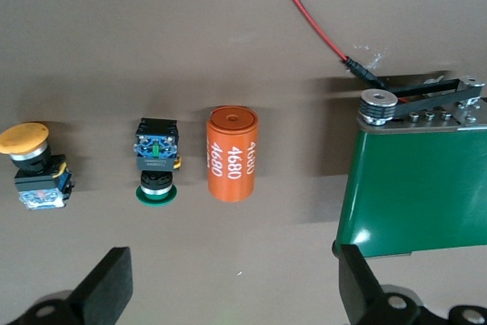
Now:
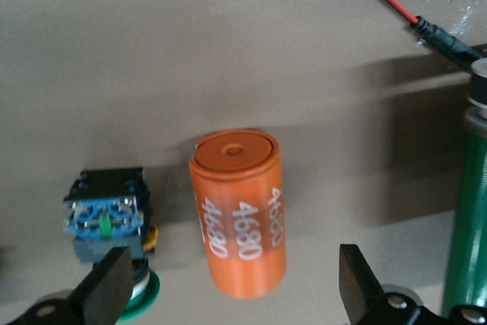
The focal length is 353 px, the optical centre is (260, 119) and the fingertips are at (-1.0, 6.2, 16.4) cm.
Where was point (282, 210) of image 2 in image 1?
[255, 155]
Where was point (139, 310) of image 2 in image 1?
[163, 202]
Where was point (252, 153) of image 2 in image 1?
[242, 121]
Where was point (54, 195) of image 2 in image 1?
[123, 130]
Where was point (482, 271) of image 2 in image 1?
[358, 205]
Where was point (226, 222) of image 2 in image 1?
[224, 156]
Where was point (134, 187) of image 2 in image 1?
[173, 131]
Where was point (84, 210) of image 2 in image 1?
[145, 140]
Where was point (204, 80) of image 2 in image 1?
[220, 76]
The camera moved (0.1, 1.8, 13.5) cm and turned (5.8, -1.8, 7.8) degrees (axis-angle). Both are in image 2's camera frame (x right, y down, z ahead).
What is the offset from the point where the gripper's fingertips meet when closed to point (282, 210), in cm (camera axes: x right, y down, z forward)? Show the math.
In image 1: (255, 155)
Lens distortion: small
Corrected for the turn = (255, 155) rotated by (-5.8, 1.8, -7.8) degrees = (274, 191)
Disparity in y = 191 − 210 = -19 px
Pixels from centre = 191 − 119 = 72 px
Depth = (focal length × move down − pixels from centre × move ahead) / disparity = (353 × 1.8 − 72 × 13.5) / (-19) = (635.4 − 972) / (-19) = -336.6 / (-19) = 17.7 cm
Right of the camera = (x − centre x) × depth / focal length = (282 − 260) × 17.7 / 353 = 1.1 cm
Down from the camera = (y − centre y) × depth / focal length = (210 − 119) × 17.7 / 353 = 4.6 cm
From the fingertips = (right, down, depth) − fingertips = (1.1, 4.6, 17.7) − (-1.0, 6.2, 16.4) = (2.1, -1.6, 1.3) cm
Would the fingertips close on that exact spot? maybe
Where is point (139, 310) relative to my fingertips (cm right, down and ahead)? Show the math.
In image 1: (163, 202)
Lens distortion: small
Corrected for the turn = (163, 202) rotated by (-5.8, 1.8, -7.8) degrees = (187, 252)
Disparity in y = 252 − 310 = -58 px
Pixels from centre = 252 − 119 = 133 px
Depth = (focal length × move down − pixels from centre × move ahead) / disparity = (353 × 1.8 − 133 × 13.5) / (-58) = (635.4 − 1795.5) / (-58) = -1160.1 / (-58) = 20.0 cm
Right of the camera = (x − centre x) × depth / focal length = (139 − 260) × 20.0 / 353 = -6.9 cm
Down from the camera = (y − centre y) × depth / focal length = (310 − 119) × 20.0 / 353 = 10.8 cm
From the fingertips = (right, down, depth) − fingertips = (-6.9, 10.8, 20.0) − (-1.0, 6.2, 16.4) = (-5.9, 4.6, 3.6) cm
Would the fingertips close on that exact spot? no
